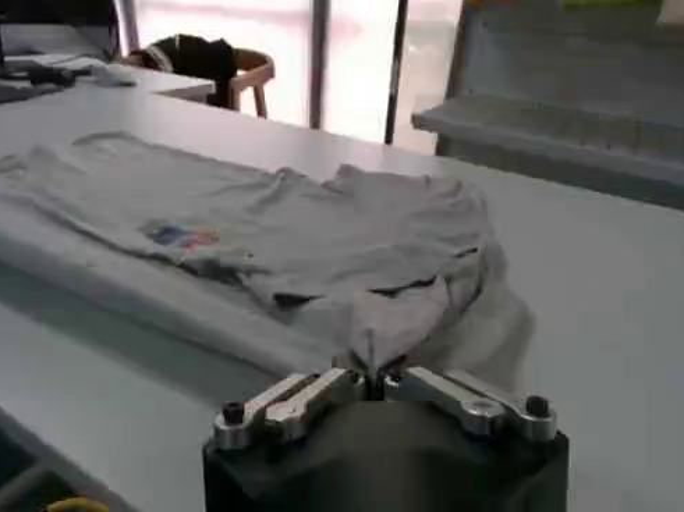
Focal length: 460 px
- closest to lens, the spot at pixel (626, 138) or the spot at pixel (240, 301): spot at pixel (240, 301)
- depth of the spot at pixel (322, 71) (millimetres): 1997
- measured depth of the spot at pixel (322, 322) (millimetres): 274
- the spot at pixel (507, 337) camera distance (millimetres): 316
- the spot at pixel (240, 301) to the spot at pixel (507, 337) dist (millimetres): 186
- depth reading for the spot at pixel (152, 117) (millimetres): 785
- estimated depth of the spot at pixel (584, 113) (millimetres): 1323
